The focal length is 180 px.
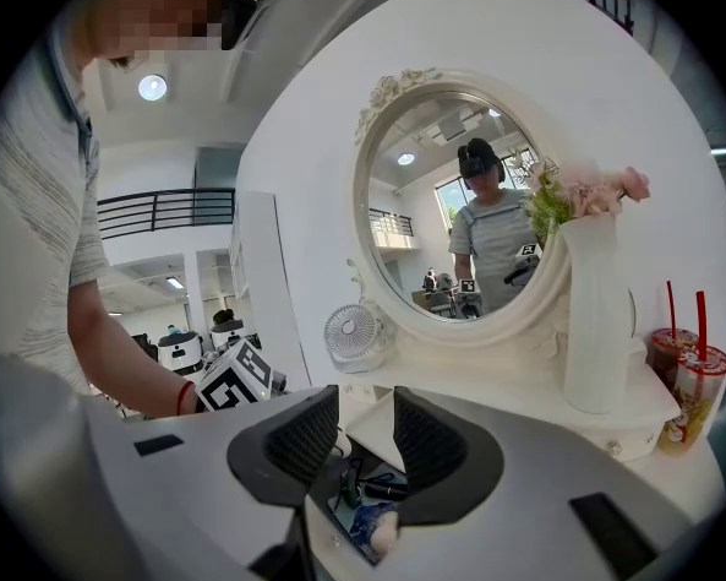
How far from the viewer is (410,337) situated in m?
0.468

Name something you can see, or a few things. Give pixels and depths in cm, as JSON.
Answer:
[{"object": "fan", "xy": [356, 334], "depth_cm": 46.7}]

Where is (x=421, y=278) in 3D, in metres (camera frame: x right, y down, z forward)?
(0.151, -0.030, 0.462)

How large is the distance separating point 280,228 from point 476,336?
125.5cm

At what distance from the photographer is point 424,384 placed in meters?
0.345

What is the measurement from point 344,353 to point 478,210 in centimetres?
46.7

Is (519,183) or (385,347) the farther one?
(385,347)

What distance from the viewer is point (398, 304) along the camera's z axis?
0.478 m

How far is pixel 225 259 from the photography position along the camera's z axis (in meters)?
3.031

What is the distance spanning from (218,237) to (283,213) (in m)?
2.673

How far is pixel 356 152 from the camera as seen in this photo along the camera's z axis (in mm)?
484

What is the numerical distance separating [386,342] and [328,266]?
17.09 inches

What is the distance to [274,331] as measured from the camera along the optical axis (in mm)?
1091

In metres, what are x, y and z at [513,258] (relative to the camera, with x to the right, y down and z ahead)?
(0.295, -0.066, 0.301)

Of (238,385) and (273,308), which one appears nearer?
(238,385)

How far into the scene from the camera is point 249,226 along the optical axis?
3.503 feet

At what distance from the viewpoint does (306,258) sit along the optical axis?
0.927 m

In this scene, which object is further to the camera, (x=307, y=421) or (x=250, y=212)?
(x=250, y=212)
